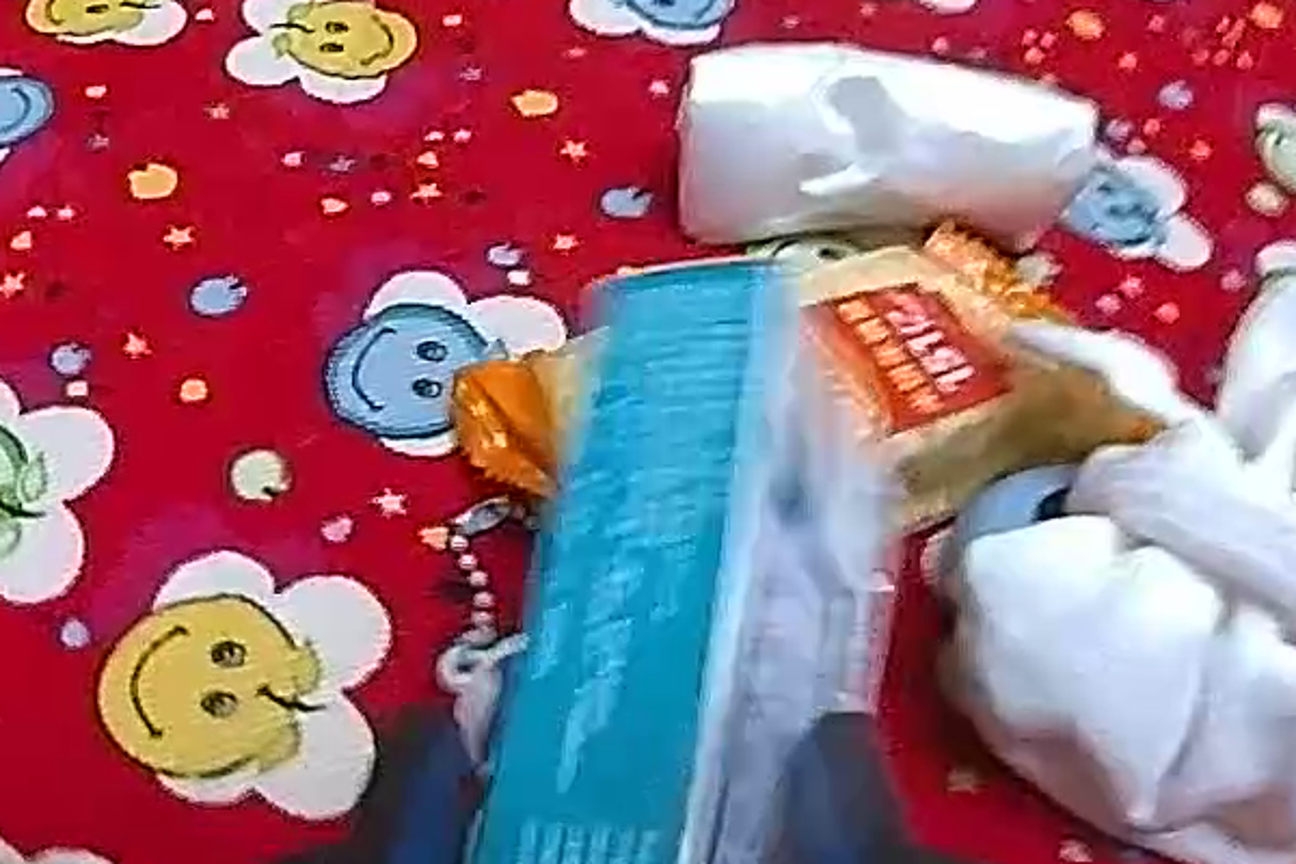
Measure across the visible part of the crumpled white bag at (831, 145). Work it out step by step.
Actual size: about 7.2 cm
Edge pixels: (679, 145), (1100, 145)
Apparent size = 1100 - 679 = 421 px
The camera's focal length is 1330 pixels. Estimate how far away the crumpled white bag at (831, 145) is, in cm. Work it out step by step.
Distance from the camera = focal length * actual size / apparent size = 1330 * 7.2 / 421 = 22.7 cm
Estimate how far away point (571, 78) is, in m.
0.25
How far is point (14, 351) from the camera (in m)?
0.19
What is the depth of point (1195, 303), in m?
0.24
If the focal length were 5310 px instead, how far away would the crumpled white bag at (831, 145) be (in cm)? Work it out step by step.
Distance from the camera = focal length * actual size / apparent size = 5310 * 7.2 / 421 = 90.8 cm
